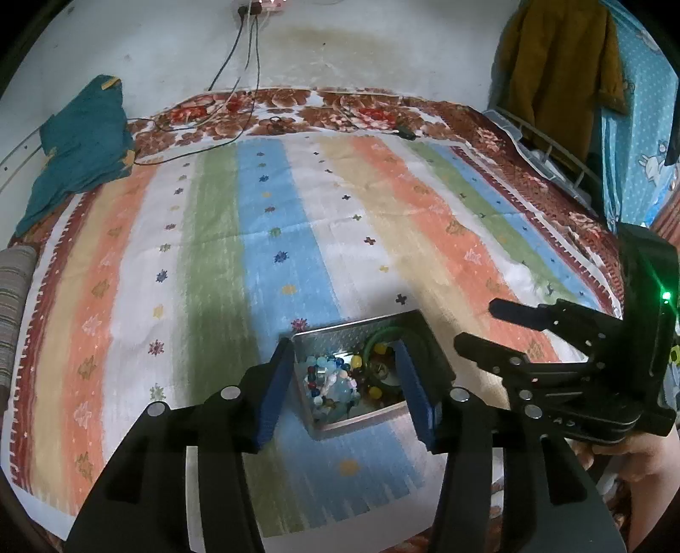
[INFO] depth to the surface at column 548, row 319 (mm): 156
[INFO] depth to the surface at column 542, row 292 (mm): 400
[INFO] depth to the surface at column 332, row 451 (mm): 216
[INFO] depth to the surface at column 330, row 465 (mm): 206
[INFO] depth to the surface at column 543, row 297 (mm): 394
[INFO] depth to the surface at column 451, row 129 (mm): 880
